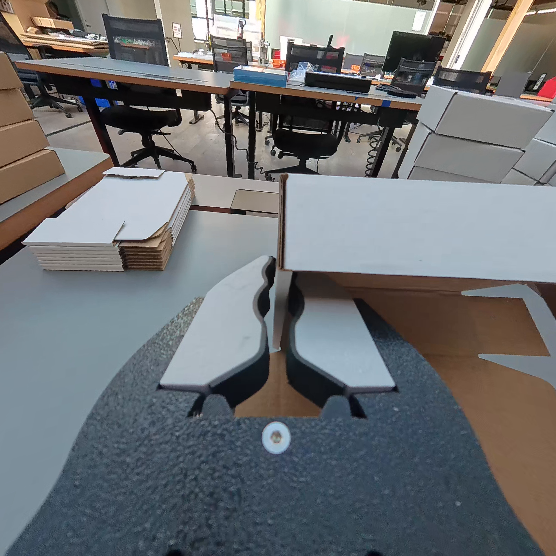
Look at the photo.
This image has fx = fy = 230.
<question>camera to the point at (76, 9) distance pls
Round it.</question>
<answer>Around 483 cm.</answer>
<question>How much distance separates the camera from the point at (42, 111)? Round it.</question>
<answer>337 cm from the camera.</answer>
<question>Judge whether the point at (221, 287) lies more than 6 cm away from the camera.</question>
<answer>yes</answer>
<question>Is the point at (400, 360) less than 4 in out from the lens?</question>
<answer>yes</answer>
